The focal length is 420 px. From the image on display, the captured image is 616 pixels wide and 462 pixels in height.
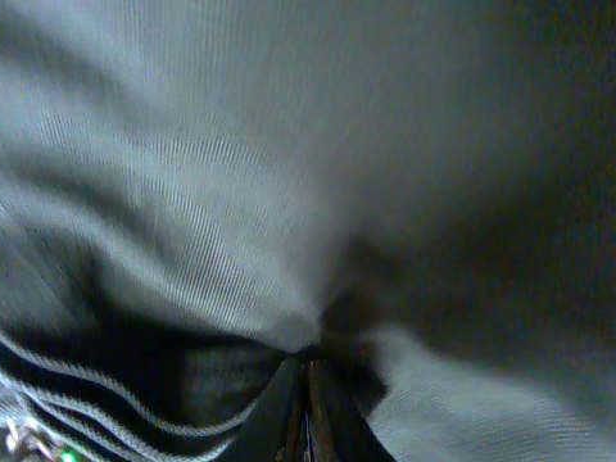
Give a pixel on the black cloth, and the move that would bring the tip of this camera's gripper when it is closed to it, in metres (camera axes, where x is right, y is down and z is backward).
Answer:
(218, 193), offset (-0.020, -0.043, -0.001)

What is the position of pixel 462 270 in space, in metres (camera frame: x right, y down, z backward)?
(0.031, 0.008, -0.084)

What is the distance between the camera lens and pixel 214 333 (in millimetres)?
115

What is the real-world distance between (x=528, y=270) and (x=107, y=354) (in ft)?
0.368

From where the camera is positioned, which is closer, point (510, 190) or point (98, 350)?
point (510, 190)

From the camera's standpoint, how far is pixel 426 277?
0.087 meters

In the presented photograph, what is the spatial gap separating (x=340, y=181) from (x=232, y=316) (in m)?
0.050

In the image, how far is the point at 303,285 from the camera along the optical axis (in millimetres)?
101

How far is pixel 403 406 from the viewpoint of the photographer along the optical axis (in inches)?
4.41

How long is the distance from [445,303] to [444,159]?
0.104 ft

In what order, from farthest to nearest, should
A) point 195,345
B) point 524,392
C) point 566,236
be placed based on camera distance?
point 195,345 > point 524,392 > point 566,236

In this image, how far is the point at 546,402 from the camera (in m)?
0.093

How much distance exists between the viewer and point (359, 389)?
0.112 m

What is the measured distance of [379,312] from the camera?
96 mm

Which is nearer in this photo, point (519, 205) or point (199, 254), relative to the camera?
point (519, 205)

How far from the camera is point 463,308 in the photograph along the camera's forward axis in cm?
8.8

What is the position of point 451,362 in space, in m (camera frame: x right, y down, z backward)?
(0.034, 0.031, -0.098)

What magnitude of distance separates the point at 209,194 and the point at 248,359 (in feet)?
0.156
